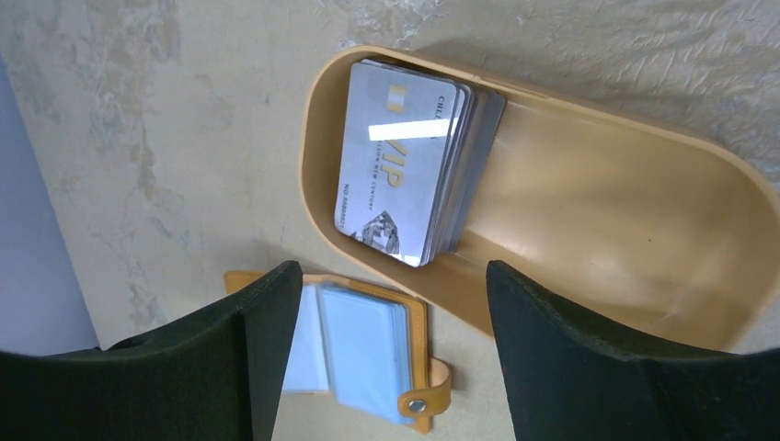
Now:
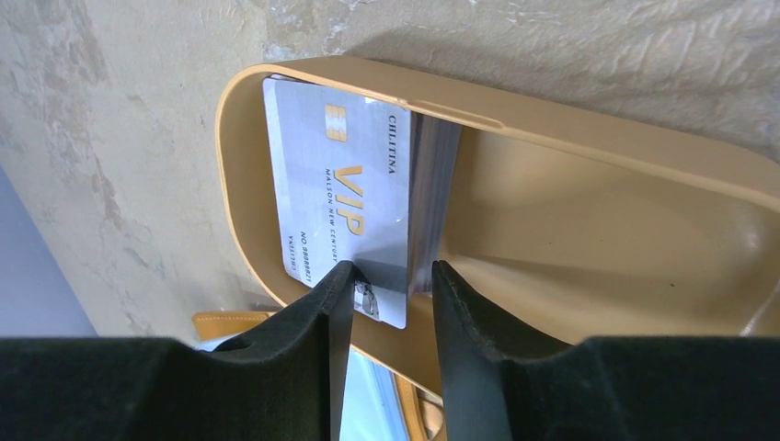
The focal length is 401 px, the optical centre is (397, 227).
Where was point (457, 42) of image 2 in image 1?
[505, 51]
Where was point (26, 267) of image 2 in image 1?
[28, 236]
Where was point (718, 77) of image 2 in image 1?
[688, 89]
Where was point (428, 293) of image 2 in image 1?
[453, 252]
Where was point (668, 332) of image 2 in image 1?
[644, 282]
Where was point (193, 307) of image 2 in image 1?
[211, 276]
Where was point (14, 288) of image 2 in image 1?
[13, 254]
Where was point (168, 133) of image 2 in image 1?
[229, 109]
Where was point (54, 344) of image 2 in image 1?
on the gripper
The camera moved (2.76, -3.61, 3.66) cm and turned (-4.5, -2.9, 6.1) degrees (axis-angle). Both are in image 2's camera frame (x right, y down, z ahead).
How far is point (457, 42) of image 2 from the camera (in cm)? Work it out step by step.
In image 1: (505, 51)
Lens distortion: small
Without the rotation = (505, 51) rotated by (4.5, 2.9, -6.1) degrees = (510, -3)
Shift in x = 510 − 457 = 53 px
Pixels from centre = 510 − 397 = 113 px
Depth = (focal length × move right − pixels from centre × move ahead) / shift = (401 × 2.76 − 113 × 3.66) / 53 = (1106.76 − 413.58) / 53 = 693.18 / 53 = 13.1 cm
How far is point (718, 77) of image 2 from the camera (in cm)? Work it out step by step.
In image 1: (688, 89)
Lens distortion: small
Without the rotation = (688, 89) rotated by (4.5, 2.9, -6.1) degrees = (712, 12)
Shift in y = 12 − 77 = -65 px
Pixels from centre = 12 − 227 = -215 px
Depth = (focal length × move down − pixels from centre × move ahead) / shift = (401 × (-3.61) − (-215) × 3.66) / (-65) = (-1447.61 − (-786.9)) / (-65) = -660.71 / (-65) = 10.2 cm
